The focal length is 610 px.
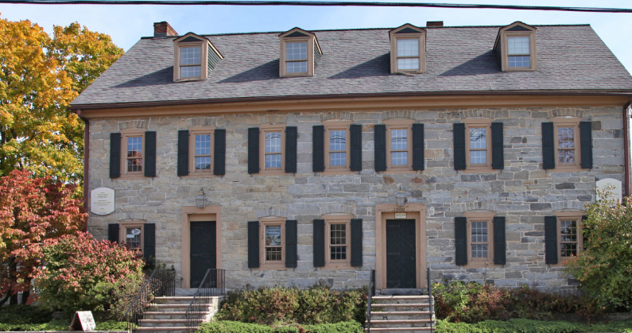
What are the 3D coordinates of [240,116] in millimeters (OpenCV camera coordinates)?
(-2122, -1408, 17229)

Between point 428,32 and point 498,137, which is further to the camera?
point 428,32

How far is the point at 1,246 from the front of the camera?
15030 mm

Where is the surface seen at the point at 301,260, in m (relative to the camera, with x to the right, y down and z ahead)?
(-0.39, 2.55, 16.55)

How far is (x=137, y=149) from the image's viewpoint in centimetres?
1766

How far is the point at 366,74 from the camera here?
57.5 ft

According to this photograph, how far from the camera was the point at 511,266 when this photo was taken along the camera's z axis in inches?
627

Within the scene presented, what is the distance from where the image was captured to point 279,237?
55.2ft

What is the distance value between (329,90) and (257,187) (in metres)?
3.36

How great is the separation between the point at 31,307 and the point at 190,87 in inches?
287

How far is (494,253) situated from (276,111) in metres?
7.08

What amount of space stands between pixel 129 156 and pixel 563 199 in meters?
12.1

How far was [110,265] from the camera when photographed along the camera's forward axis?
1557 cm

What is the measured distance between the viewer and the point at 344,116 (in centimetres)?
1686

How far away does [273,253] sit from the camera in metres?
16.8

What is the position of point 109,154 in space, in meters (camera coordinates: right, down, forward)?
(-5.92, -0.34, 17.65)

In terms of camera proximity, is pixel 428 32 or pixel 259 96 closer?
pixel 259 96

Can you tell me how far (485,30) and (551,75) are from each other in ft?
12.0

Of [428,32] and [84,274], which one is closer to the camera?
[84,274]

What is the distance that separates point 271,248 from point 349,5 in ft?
30.8

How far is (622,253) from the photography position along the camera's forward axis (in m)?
14.1
